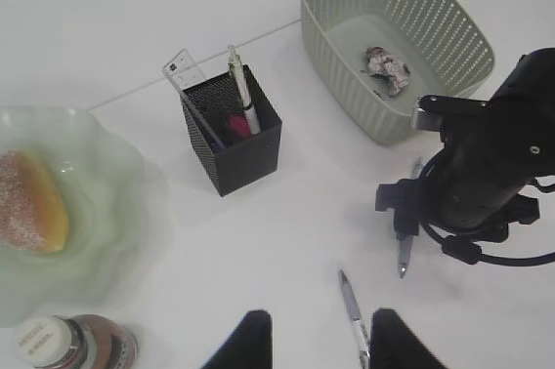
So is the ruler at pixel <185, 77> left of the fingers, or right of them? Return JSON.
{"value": "left"}

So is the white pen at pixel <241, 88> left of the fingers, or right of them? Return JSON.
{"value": "left"}

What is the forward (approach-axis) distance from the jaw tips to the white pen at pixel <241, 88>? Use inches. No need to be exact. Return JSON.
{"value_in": 15}

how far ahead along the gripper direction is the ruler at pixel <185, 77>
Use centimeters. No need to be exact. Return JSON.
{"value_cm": 35}

